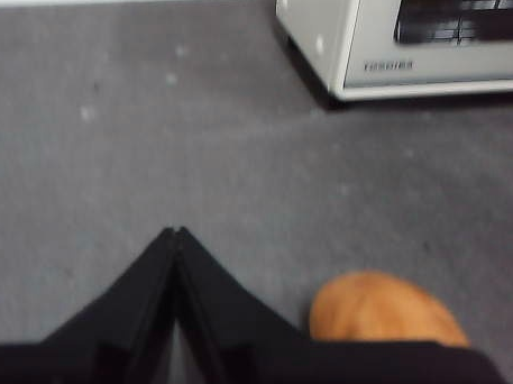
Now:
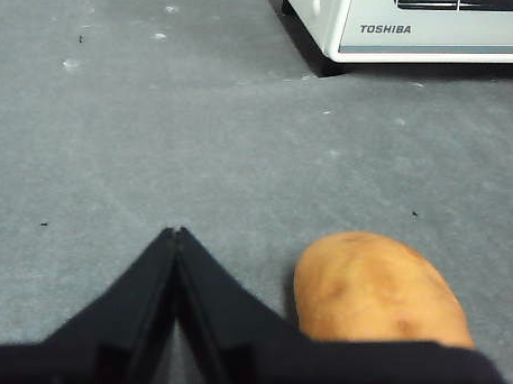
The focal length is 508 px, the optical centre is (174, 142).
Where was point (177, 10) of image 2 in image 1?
[188, 53]
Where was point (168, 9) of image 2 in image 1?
[179, 52]
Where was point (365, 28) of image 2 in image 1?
[368, 66]
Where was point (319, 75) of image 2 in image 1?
[327, 111]
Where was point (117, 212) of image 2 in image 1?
hidden
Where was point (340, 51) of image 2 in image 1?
[345, 88]
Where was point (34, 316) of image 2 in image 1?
hidden
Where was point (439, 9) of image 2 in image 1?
[439, 44]
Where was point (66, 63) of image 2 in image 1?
[83, 111]
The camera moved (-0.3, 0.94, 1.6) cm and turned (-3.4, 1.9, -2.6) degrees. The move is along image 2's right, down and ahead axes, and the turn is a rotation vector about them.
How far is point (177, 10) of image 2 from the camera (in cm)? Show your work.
In image 1: (188, 53)
Lens distortion: small
Without the rotation = (188, 53) rotated by (3.4, -1.9, 2.6) degrees = (176, 22)
Disparity in y = 22 - 10 = 12 px
Pixels from centre = 22 - 142 = -120 px
Depth = (focal length · move down - pixels from centre · move ahead) / disparity = (508 · 0.94 - (-120) · 1.6) / 12 = (477.52 - (-192)) / 12 = 669.52 / 12 = 55.8 cm
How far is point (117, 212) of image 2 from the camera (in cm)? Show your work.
In image 1: hidden, so can't triangulate
Estimated depth ≈ 29.9 cm
